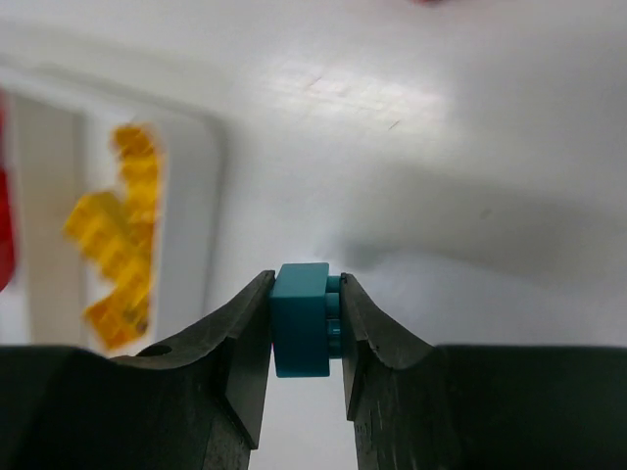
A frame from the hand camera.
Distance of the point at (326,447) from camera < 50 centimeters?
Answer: Yes
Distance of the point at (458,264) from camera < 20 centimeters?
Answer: Yes
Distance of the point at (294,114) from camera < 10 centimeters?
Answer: No
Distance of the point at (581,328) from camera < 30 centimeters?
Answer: Yes
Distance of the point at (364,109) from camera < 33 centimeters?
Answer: Yes
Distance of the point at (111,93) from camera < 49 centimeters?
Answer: Yes
